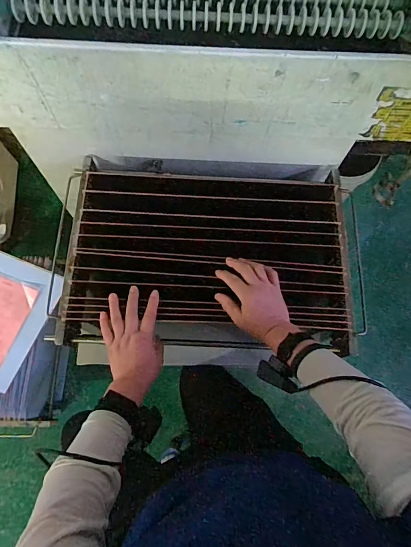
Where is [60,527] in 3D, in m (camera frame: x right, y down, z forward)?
(-0.154, 0.269, 0.384)

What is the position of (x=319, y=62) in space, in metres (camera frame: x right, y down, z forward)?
(0.191, -0.355, 0.608)

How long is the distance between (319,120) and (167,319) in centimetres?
52.0

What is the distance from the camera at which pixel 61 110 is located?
72.1cm

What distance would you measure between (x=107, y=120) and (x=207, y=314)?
44.4cm

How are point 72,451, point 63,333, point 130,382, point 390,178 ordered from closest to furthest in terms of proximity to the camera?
point 72,451 < point 130,382 < point 63,333 < point 390,178

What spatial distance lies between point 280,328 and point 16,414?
2.953 ft

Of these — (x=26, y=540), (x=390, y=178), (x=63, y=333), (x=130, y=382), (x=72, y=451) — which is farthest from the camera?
(x=390, y=178)

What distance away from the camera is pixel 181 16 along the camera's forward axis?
0.62 metres

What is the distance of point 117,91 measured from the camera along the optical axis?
667 millimetres

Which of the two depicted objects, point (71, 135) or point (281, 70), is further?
point (71, 135)

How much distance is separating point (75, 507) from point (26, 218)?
5.044 feet

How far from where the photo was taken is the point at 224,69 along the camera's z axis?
2.027 feet

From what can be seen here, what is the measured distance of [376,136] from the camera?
801 millimetres

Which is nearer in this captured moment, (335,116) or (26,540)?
(26,540)

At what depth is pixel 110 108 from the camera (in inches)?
27.70

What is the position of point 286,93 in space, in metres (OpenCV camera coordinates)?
(0.151, -0.336, 0.673)

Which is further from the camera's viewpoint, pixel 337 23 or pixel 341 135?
pixel 341 135

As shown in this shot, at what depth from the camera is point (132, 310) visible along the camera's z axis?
2.235 ft

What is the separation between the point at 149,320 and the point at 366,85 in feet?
1.93

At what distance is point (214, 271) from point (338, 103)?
40.4 cm

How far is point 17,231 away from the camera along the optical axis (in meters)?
1.69

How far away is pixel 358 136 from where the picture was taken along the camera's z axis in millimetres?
801
